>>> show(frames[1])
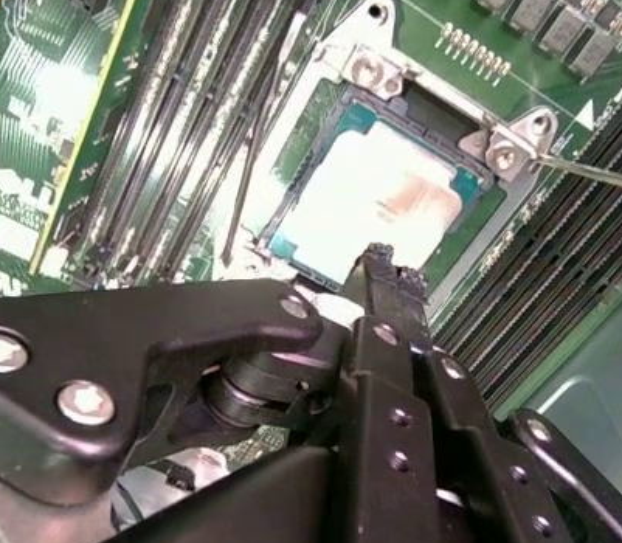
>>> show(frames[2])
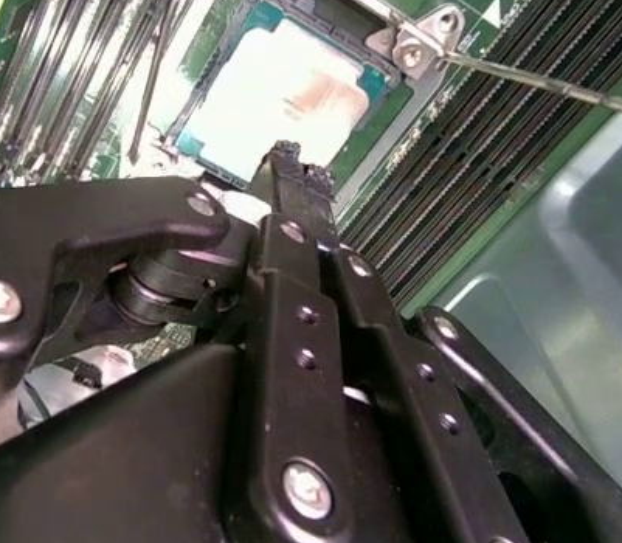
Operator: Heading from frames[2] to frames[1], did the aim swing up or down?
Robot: Up.
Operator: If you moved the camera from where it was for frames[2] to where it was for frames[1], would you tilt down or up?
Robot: Up.
